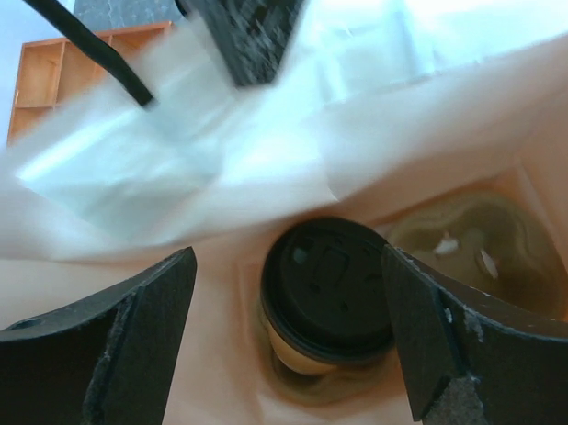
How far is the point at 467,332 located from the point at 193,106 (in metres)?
0.084

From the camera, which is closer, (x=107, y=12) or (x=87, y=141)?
(x=87, y=141)

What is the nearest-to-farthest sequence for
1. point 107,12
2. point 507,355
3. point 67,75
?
point 507,355 < point 67,75 < point 107,12

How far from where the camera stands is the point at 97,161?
0.299ft

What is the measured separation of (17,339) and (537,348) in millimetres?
83

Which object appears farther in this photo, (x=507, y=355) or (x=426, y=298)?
(x=426, y=298)

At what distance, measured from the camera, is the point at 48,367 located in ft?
0.195

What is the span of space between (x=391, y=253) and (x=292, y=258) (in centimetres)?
6.8

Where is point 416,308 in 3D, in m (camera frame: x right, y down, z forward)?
(0.039, 0.029, 0.106)

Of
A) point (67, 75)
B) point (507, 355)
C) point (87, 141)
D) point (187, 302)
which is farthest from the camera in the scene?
point (67, 75)

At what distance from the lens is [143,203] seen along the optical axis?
0.359ft

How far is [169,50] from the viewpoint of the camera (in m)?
0.082

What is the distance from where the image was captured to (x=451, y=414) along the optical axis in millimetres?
84

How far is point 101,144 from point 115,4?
0.529 m

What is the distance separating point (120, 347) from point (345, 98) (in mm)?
91

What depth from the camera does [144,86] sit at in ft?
0.267

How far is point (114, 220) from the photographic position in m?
0.110

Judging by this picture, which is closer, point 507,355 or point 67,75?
point 507,355

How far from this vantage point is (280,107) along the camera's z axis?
0.109m

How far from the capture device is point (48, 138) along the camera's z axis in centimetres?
8.7

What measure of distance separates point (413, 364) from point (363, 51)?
9.7 cm

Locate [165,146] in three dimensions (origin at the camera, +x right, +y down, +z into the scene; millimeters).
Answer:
(-31, -18, 96)

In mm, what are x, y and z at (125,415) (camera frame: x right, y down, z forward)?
(-38, 49, 86)
